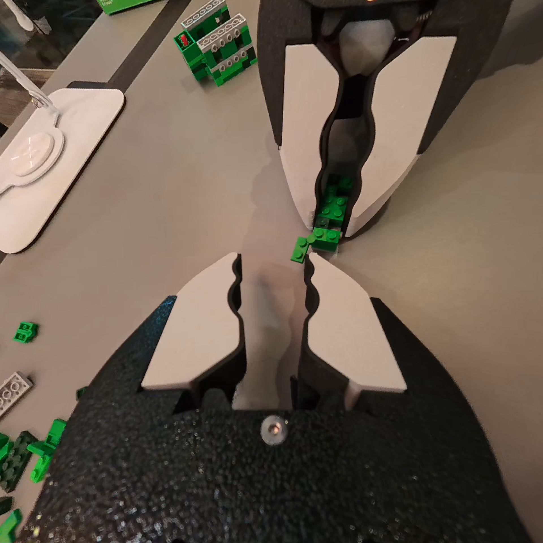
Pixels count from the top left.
Q1. Estimate the distance from the camera to the grey plate near (12, 390). Use millimetres.
A1. approx. 178 millimetres

Q2. Which has the larger distance to the camera, the point at (530, 465) or the point at (333, 342)?
A2. the point at (530, 465)

Q3. Identify the one closer to the camera: the point at (170, 379) or the strip near (334, 202).
A3. the point at (170, 379)

